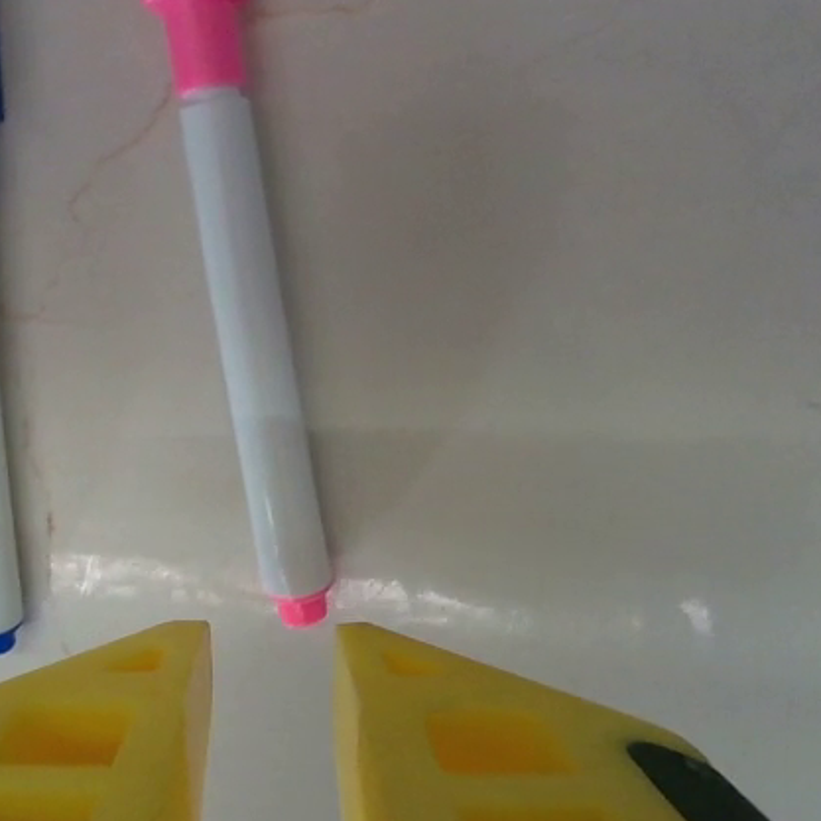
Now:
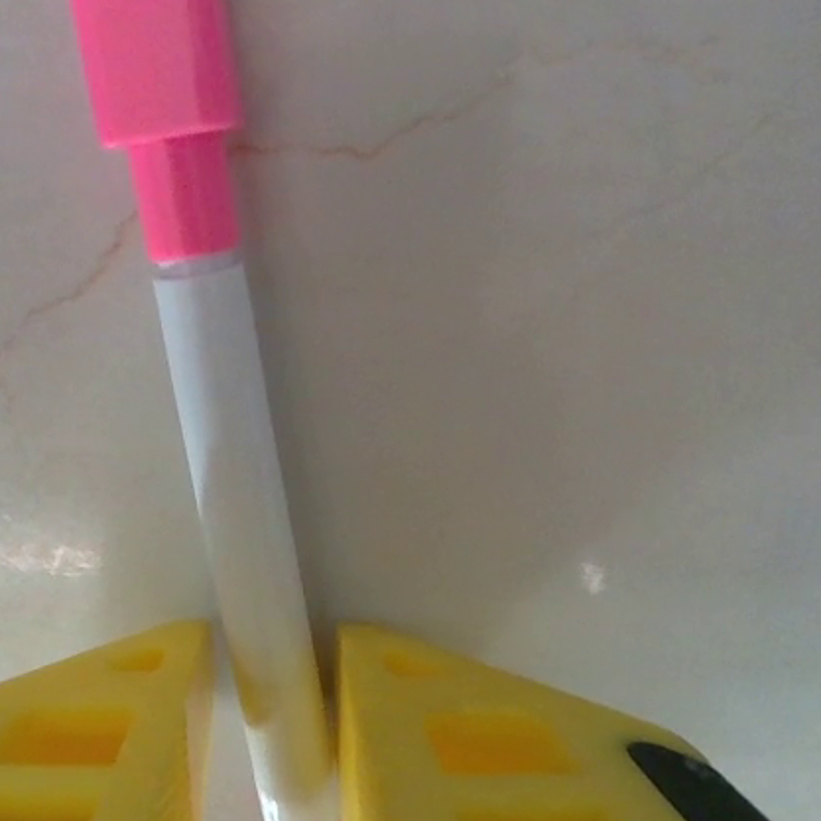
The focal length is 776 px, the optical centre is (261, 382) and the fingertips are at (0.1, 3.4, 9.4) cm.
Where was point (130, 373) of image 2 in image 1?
[172, 202]
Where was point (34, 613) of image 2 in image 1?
[104, 422]
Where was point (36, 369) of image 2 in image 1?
[104, 206]
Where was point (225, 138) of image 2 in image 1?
out of view
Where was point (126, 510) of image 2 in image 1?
[173, 326]
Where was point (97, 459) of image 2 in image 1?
[150, 281]
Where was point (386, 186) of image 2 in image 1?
[367, 32]
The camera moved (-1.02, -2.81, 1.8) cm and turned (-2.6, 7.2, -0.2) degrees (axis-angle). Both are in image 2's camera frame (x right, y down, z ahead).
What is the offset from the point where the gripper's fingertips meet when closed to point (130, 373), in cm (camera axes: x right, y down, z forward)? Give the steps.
Same point in image 1: (172, 202)
Lens distortion: small
Without the rotation = (172, 202) rotated by (2.6, -7.2, 0.2) degrees = (70, 159)
Shift in y = 159 - 373 = -214 px
Pixels from centre = 159 - 382 = -223 px
Depth = (focal length * move down - pixels from centre * move ahead) / shift = (776 * (-2.81) - (-223) * 1.8) / (-214) = (-2180.56 - (-401.4)) / (-214) = -1779.16 / (-214) = 8.3 cm
Right of the camera = (x - centre x) * depth / focal length = (130 - 261) * 8.3 / 776 = -1.4 cm
Down from the camera = (y - centre y) * depth / focal length = (373 - 382) * 8.3 / 776 = -0.1 cm
From the fingertips = (right, down, depth) - fingertips = (-1.4, -0.1, 8.3) - (0.1, 3.4, 9.4) = (-1.5, -3.5, -1.1) cm
Between the fingers? no
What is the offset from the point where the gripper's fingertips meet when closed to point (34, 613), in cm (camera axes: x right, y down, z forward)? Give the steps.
Same point in image 1: (104, 422)
Lens distortion: small
Without the rotation = (104, 422) rotated by (2.6, -7.2, 0.2) degrees = (-1, 387)
Shift in y = 387 - 613 = -226 px
Pixels from centre = 387 - 382 = 5 px
Depth = (focal length * move down - pixels from centre * move ahead) / shift = (776 * (-2.81) - 5 * 1.8) / (-226) = (-2180.56 - 9) / (-226) = -2189.56 / (-226) = 9.7 cm
Right of the camera = (x - centre x) * depth / focal length = (34 - 261) * 9.7 / 776 = -2.8 cm
Down from the camera = (y - centre y) * depth / focal length = (613 - 382) * 9.7 / 776 = 2.9 cm
From the fingertips = (right, down, depth) - fingertips = (-2.8, 2.9, 9.7) - (0.1, 3.4, 9.4) = (-2.9, -0.5, 0.3) cm
Between the fingers? maybe
